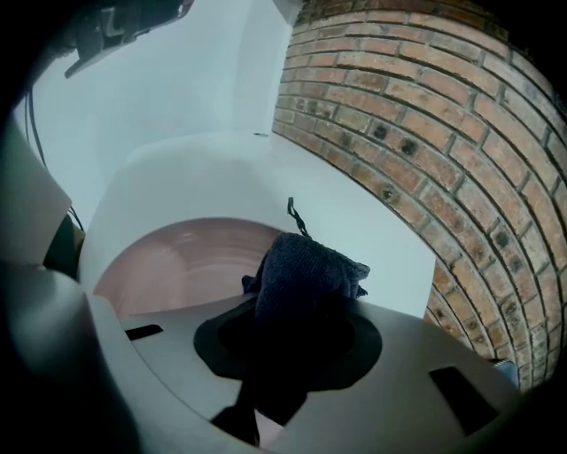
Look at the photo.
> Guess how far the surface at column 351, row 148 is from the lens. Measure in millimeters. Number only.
328
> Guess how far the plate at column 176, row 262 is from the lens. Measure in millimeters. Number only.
107
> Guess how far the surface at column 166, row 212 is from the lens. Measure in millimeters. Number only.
155
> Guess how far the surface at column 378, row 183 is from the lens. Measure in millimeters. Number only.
300
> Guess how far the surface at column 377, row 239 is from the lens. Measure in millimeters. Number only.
205
